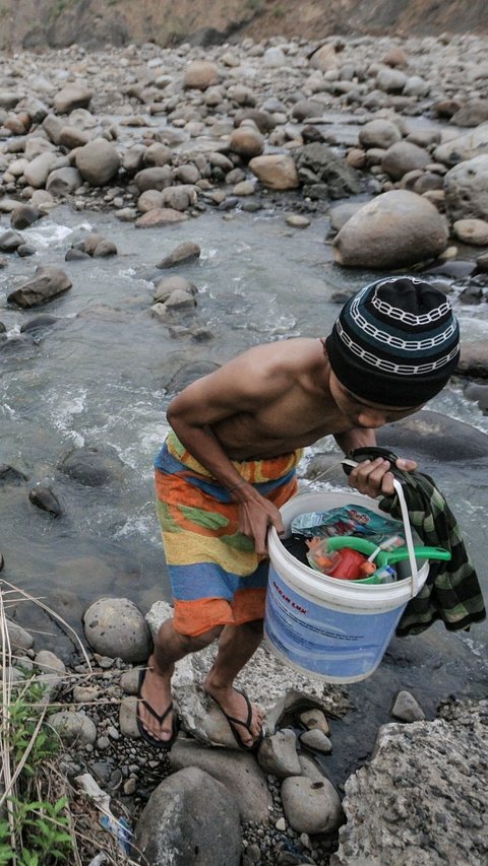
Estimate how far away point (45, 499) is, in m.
4.133
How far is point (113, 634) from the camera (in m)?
3.080
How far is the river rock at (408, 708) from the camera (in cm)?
286.2
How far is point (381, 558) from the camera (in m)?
1.961
